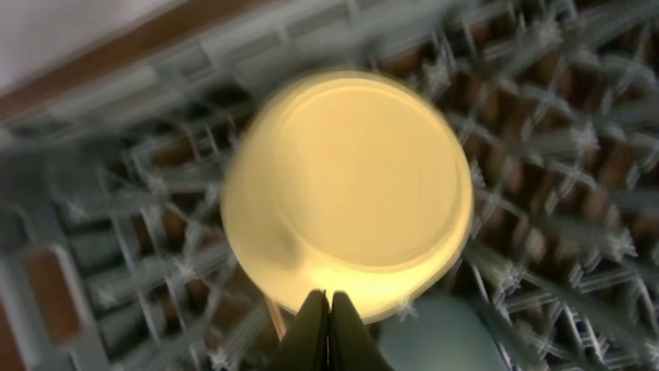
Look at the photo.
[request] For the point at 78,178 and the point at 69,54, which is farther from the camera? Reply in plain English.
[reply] Given the point at 78,178 and the point at 69,54, the farther one from the lens is the point at 69,54.
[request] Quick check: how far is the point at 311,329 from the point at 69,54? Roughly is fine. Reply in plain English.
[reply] The estimated distance from the point at 69,54 to the point at 311,329 is 0.35 meters.
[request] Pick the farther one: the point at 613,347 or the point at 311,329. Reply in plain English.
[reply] Of the pair the point at 613,347 and the point at 311,329, the one farther out is the point at 613,347.
